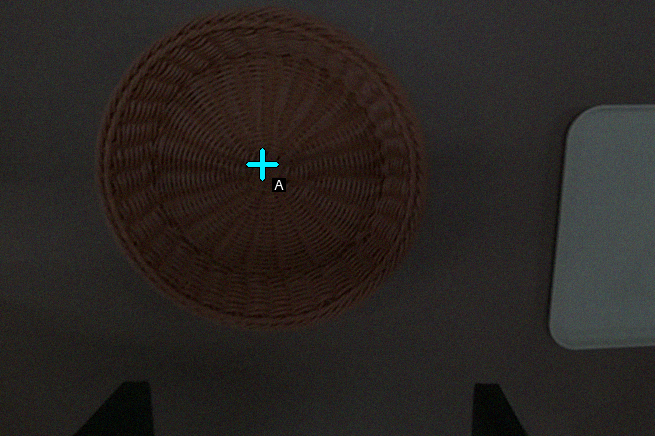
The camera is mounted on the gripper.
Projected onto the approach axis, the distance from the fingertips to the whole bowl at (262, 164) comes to 36.9cm.
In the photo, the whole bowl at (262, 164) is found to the left of the gripper.
